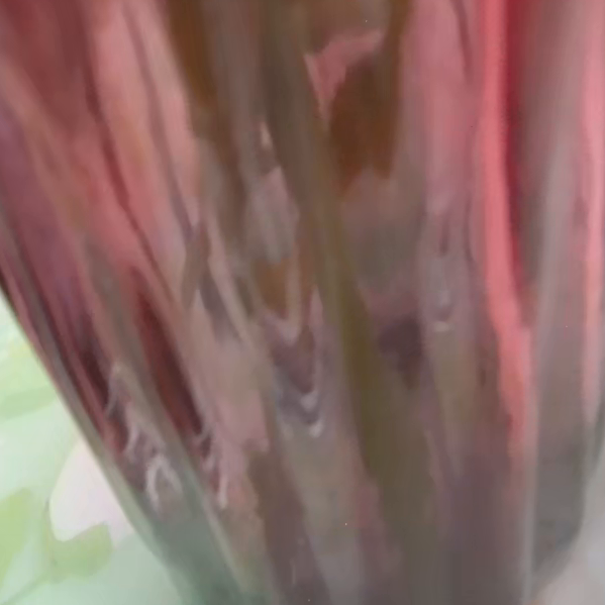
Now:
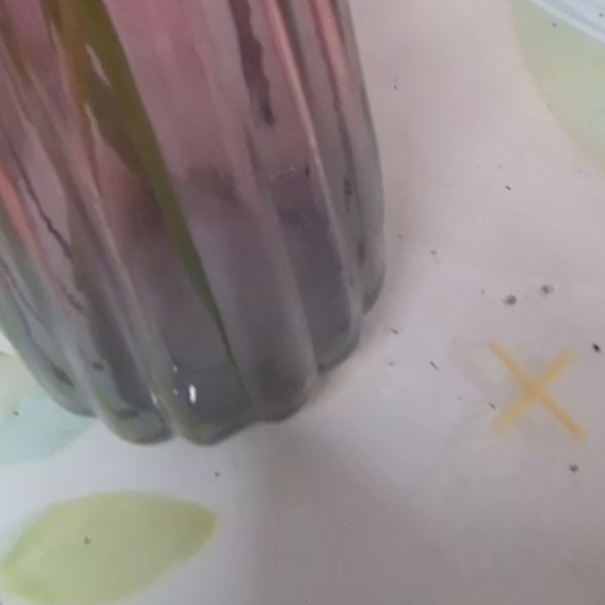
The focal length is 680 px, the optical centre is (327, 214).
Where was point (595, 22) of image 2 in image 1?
out of view
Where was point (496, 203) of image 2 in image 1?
out of view
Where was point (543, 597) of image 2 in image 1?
out of view
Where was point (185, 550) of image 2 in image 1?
out of view
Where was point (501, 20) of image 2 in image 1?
out of view
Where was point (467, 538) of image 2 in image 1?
out of view
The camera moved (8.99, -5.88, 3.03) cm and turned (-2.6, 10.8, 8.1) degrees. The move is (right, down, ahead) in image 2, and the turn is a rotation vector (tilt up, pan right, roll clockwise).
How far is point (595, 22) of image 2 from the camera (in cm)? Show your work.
In image 1: out of view, so can't triangulate
Estimated depth ≈ 24.9 cm
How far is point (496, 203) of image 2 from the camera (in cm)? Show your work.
In image 1: out of view, so can't triangulate
Estimated depth ≈ 21.4 cm
